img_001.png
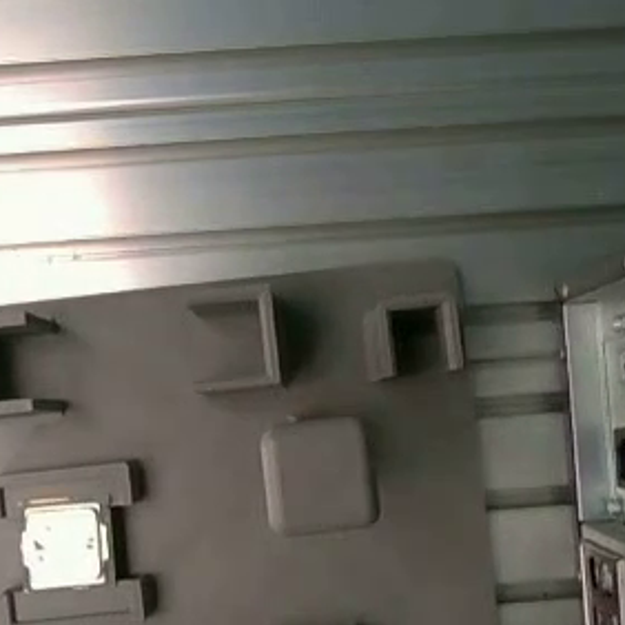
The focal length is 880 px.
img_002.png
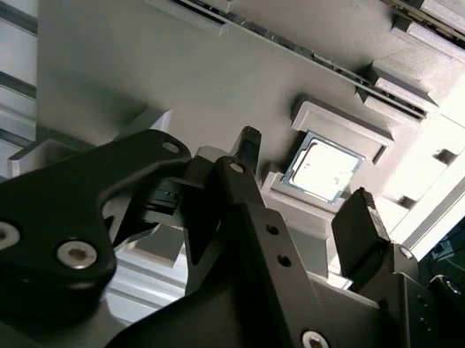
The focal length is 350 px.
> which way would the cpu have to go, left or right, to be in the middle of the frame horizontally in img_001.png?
right
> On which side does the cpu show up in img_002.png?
right
